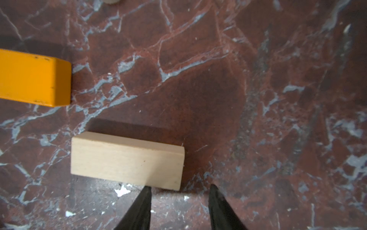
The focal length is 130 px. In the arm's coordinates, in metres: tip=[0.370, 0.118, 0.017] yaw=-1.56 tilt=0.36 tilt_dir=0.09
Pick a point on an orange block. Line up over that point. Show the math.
Orange block: at (33, 77)
Where the gripper would land: (177, 182)
Error right in the image ≈ -0.089 m
Error up in the image ≈ 0.074 m
Image right, in the arm's axes = (cos(yaw), sin(yaw)) = (cos(-1.56), sin(-1.56)) = (0.011, -1.000)
Image up, in the arm's axes = (-sin(yaw), cos(yaw)) = (1.000, 0.011)
Move = error right · image right + error up · image up = -0.089 · (0.011, -1.000) + 0.074 · (1.000, 0.011) = (0.073, 0.090) m
Target = tip + move = (0.370, 0.118) + (0.073, 0.090) = (0.443, 0.208) m
Length of the move = √(0.073² + 0.090²) = 0.116 m
Lined up before the move (within 0.02 m)? 0.116 ≥ 0.02, so no
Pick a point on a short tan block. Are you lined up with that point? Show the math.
Short tan block: at (127, 159)
Where the gripper would land: (177, 182)
Error right in the image ≈ -0.033 m
Error up in the image ≈ 0.024 m
Image right, in the arm's axes = (cos(yaw), sin(yaw)) = (cos(-1.56), sin(-1.56)) = (0.011, -1.000)
Image up, in the arm's axes = (-sin(yaw), cos(yaw)) = (1.000, 0.011)
Move = error right · image right + error up · image up = -0.033 · (0.011, -1.000) + 0.024 · (1.000, 0.011) = (0.024, 0.033) m
Target = tip + move = (0.370, 0.118) + (0.024, 0.033) = (0.394, 0.151) m
Length of the move = √(0.024² + 0.033²) = 0.041 m
Lined up (within 0.02 m)? 0.041 ≥ 0.02, so no
